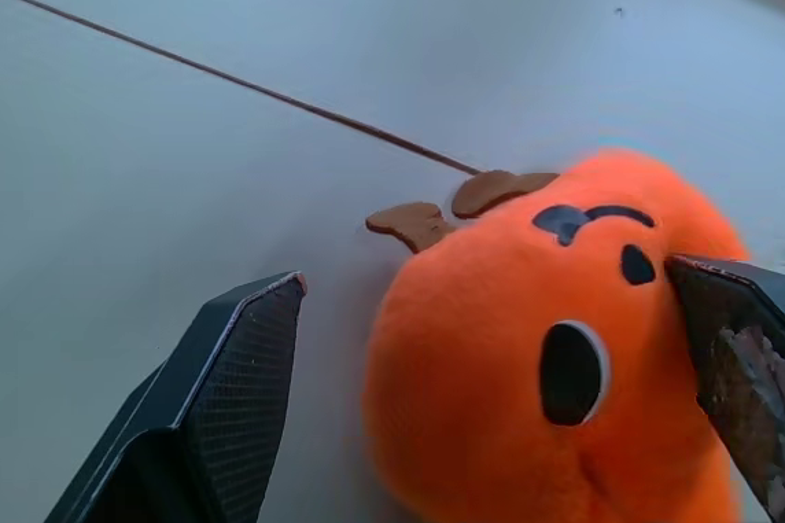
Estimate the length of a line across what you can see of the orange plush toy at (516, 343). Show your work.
Real size ≈ 5.5 cm
Endpoints: (370, 338), (687, 350)
Size in pixels = √((687 − 370)² + (350 − 338)²) = 317 px
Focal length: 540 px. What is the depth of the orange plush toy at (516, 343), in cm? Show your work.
Distance from the camera = focal length × real size ÷ size in pixels = 540 × 5.5 ÷ 317 = 9.4 cm
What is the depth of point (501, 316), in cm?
9.4
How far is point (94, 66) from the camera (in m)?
0.156
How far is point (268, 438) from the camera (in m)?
0.085
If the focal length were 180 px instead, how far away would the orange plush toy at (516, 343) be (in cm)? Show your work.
Distance from the camera = focal length × real size ÷ size in pixels = 180 × 5.5 ÷ 317 = 3.1 cm
